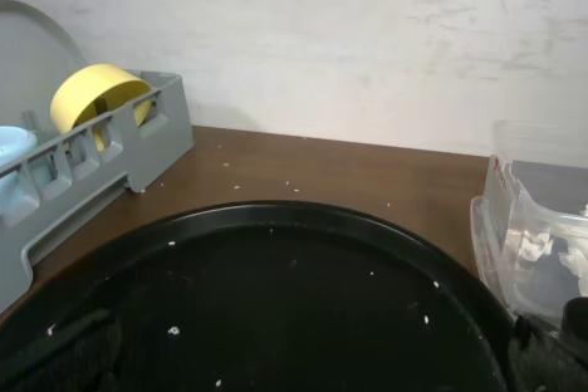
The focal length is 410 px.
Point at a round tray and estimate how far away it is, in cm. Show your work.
Position in the image: (332, 317)
Endpoints: (21, 305), (499, 305)
Apparent size = 499 - 21 = 478 px
Physical size ≈ 35.9 cm
Distance from the camera = focal length · physical size / apparent size = 410 · 35.9 / 478 = 30.8 cm
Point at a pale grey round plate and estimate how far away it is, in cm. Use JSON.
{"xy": [13, 54], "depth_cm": 48.4}
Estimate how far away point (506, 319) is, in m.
0.296
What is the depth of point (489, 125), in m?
0.579
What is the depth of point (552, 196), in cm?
45.1
